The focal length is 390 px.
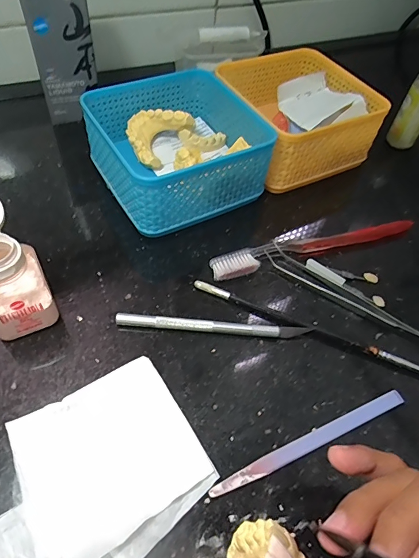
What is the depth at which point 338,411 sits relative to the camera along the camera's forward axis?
0.253 m

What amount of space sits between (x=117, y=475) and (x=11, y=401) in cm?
8.2

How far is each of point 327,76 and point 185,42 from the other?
0.560ft

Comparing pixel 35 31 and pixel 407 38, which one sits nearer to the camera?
pixel 35 31

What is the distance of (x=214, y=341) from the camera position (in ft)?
0.908

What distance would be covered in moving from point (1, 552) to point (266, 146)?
0.309m

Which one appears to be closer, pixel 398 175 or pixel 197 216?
pixel 197 216

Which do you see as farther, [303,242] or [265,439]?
[303,242]

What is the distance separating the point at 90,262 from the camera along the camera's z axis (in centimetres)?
30.8

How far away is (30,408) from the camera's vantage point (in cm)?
23.9

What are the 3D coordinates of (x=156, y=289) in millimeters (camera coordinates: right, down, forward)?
(-41, 8, 298)

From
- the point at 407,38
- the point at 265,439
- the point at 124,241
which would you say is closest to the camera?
the point at 265,439

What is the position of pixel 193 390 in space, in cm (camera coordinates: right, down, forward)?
(-1.0, 7.2, 25.4)

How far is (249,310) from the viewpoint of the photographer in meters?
0.295

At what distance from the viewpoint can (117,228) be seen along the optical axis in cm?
32.9

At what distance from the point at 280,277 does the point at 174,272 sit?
85 millimetres

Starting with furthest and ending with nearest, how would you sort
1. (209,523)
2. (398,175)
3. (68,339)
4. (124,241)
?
(398,175)
(124,241)
(68,339)
(209,523)

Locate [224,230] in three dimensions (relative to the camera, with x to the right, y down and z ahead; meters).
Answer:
(0.013, -0.042, 0.341)

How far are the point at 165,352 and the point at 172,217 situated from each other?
112 millimetres

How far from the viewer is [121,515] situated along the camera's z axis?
20.4cm

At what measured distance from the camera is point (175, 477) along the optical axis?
0.218m

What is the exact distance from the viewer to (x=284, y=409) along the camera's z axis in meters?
0.252

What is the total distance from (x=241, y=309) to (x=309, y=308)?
0.053 meters
